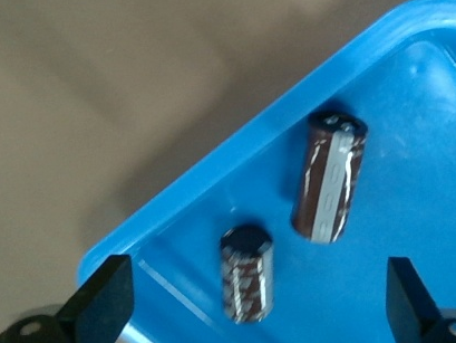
Looking at the front of a transparency of this image, is the electrolytic capacitor located at (246,245) on the right or left of the brown cylindrical capacitor located at (336,134)?
Answer: left
Which way does the brown cylindrical capacitor located at (336,134) slide in the picture if it's pulled away from the electrolytic capacitor located at (246,245), left or right?
Answer: right
